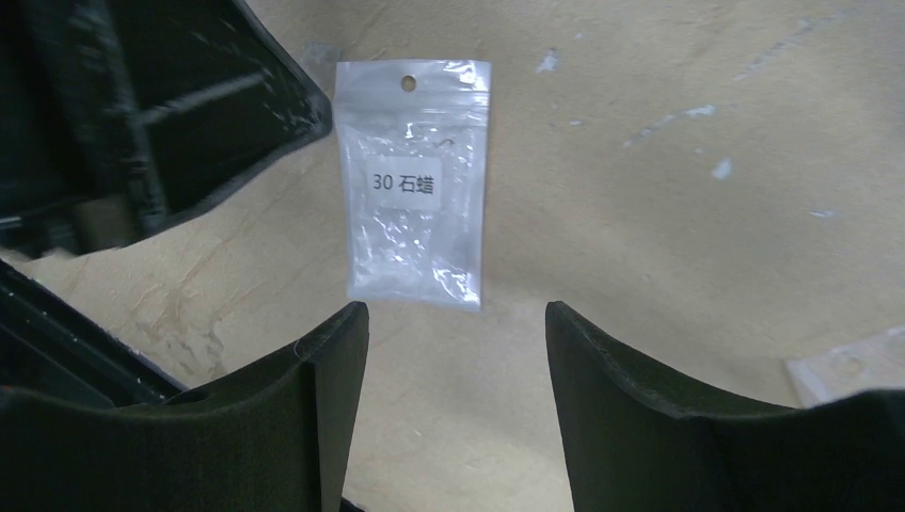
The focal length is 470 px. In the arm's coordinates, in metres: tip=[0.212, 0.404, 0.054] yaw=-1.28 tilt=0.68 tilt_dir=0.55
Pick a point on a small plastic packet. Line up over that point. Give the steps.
Small plastic packet: at (410, 104)
Spot straight below the gripper: (477, 276)
Error right in the image ≈ -0.026 m
Error up in the image ≈ 0.067 m
Image right, in the arm's axes = (cos(yaw), sin(yaw)) = (cos(-1.28), sin(-1.28)) = (0.287, -0.958)
Image up, in the arm's axes = (-sin(yaw), cos(yaw)) = (0.958, 0.287)
Move = error right * image right + error up * image up = -0.026 * (0.287, -0.958) + 0.067 * (0.958, 0.287) = (0.057, 0.044) m
Target = tip + move = (0.212, 0.404) + (0.057, 0.044) = (0.269, 0.448) m
Distance to move = sqrt(0.057^2 + 0.044^2) = 0.072 m
Lined up already (within 0.02 m)? 0.072 >= 0.02, so no
